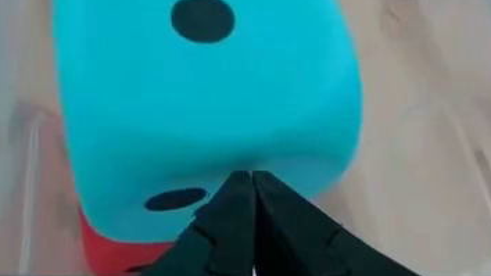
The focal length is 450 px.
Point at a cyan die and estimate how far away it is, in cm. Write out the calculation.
Location: (205, 52)
Edge pixels: (62, 99), (354, 48)
Size in the image = √((354 − 62)² + (99 − 48)²) = 296 px
Real size ≈ 7.6 cm
Distance from the camera = focal length × real size ÷ size in the image = 450 × 7.6 ÷ 296 = 11.6 cm
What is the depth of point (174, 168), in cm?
10.5
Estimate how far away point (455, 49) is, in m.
0.341
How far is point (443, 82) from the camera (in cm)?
32.4
